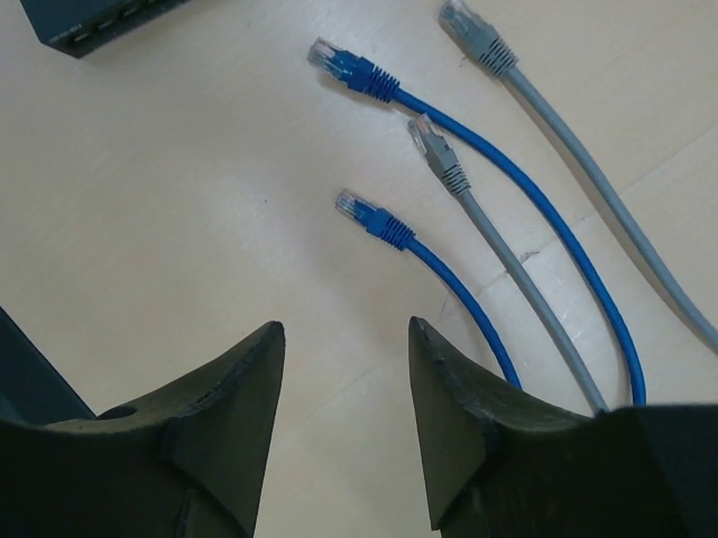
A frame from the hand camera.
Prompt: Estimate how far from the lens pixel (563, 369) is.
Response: Around 23.8 centimetres.

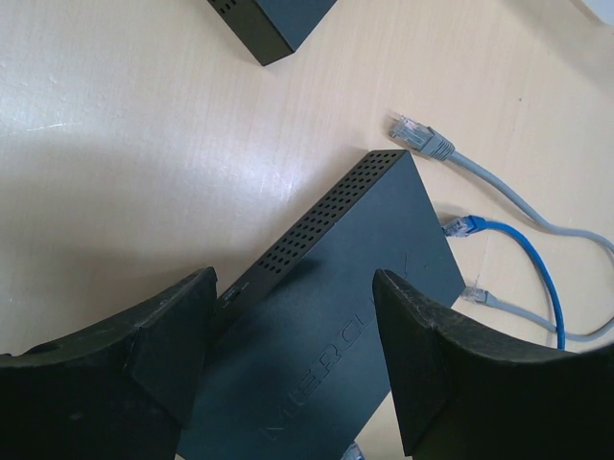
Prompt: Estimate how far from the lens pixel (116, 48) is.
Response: Around 12.4 centimetres.

